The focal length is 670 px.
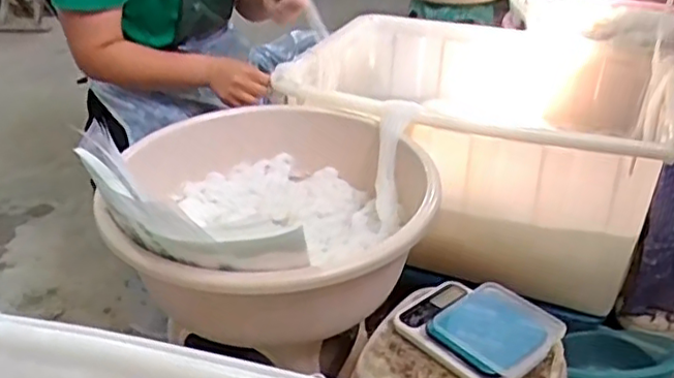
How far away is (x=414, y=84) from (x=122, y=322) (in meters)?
0.893

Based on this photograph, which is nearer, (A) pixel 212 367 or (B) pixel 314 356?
(A) pixel 212 367

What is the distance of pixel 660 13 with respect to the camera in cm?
154.5

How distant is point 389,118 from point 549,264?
15.62 inches

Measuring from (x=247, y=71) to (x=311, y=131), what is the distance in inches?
6.21

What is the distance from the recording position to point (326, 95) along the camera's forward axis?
3.600 ft

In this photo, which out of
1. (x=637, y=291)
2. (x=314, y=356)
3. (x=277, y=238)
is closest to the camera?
(x=277, y=238)

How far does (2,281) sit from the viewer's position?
138.6 cm

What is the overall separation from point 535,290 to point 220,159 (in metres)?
0.630

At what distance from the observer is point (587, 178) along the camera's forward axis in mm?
1004

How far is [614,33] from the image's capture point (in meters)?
1.494

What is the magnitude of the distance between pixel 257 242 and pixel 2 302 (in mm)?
861

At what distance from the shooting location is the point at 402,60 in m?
1.575

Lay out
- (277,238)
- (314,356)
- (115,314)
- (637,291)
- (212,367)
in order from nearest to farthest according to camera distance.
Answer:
(212,367)
(277,238)
(314,356)
(637,291)
(115,314)

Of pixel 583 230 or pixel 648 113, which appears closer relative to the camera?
pixel 583 230

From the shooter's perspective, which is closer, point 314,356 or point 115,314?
point 314,356

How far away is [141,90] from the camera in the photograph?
4.020 ft

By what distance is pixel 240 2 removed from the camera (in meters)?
1.461

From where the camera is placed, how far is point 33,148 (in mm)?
1806

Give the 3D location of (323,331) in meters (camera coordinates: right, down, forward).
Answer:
(-0.019, 0.189, 0.884)

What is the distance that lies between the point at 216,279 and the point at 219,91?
0.511 m

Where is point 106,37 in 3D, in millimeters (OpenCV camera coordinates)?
(-407, -268, 1177)

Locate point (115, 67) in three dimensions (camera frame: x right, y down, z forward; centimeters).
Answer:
(-39.9, -21.9, 119.9)
